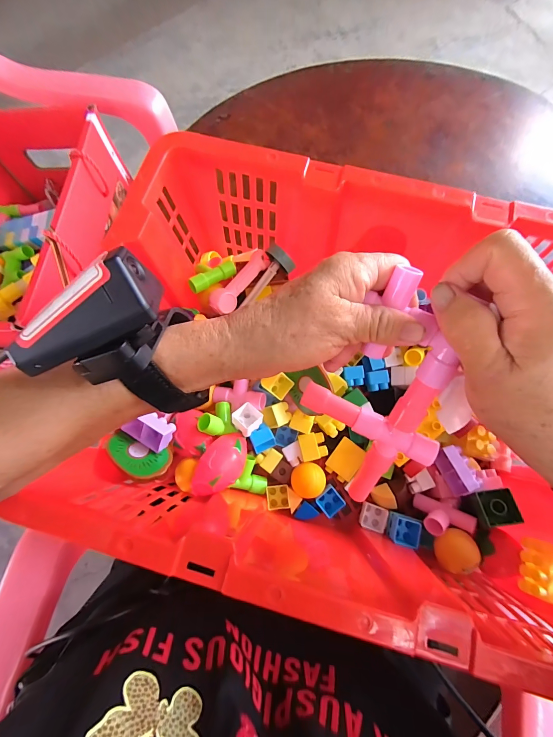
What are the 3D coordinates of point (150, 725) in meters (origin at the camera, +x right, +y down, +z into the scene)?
(-0.062, 0.175, 0.156)

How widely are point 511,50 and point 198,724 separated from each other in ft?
6.827

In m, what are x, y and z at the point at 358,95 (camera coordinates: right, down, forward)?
(0.141, -0.467, 0.544)

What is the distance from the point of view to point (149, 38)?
1.360 meters

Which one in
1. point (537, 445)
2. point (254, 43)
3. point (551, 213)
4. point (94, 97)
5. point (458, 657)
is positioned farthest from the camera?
point (254, 43)

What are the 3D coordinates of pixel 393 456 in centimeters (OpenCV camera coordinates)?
(8.4, 6.3, 22.9)

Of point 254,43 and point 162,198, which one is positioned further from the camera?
point 254,43

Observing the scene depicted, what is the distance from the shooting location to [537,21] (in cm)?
129.3

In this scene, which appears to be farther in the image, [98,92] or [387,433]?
[98,92]

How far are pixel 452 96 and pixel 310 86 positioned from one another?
0.792 feet

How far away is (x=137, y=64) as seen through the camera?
132.4cm

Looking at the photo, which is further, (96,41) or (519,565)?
(96,41)

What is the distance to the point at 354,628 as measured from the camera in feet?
0.631

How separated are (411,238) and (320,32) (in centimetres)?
160.7

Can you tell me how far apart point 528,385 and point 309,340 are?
103 mm

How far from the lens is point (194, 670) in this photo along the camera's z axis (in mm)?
192

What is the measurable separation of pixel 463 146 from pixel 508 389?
548 millimetres

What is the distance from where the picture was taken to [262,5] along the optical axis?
1.342 metres

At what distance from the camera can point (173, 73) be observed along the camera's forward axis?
1.295 metres

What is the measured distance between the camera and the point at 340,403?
0.233m

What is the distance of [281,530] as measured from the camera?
0.332m

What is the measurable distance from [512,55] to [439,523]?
186.6 cm

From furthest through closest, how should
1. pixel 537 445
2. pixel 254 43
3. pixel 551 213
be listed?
pixel 254 43
pixel 551 213
pixel 537 445
